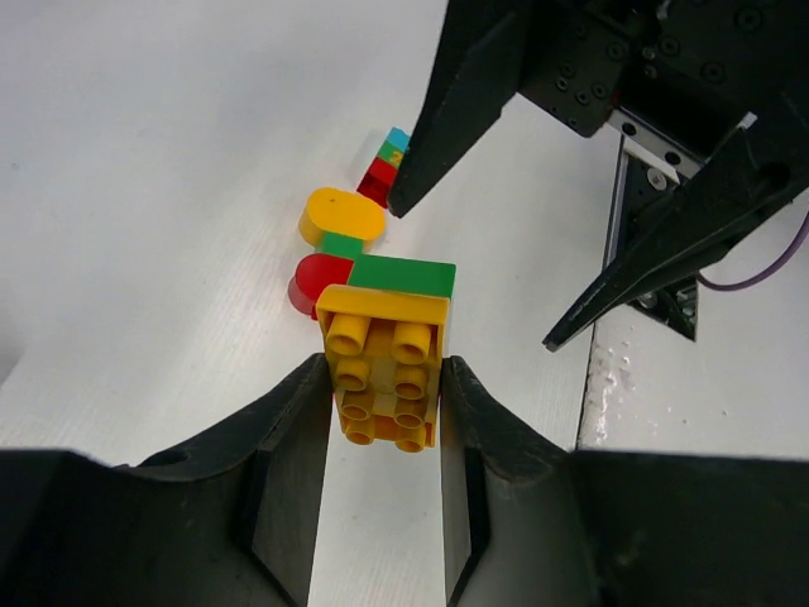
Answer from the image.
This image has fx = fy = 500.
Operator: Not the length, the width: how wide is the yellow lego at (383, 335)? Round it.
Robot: About 1 in.
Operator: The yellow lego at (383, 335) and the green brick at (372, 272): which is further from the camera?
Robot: The green brick.
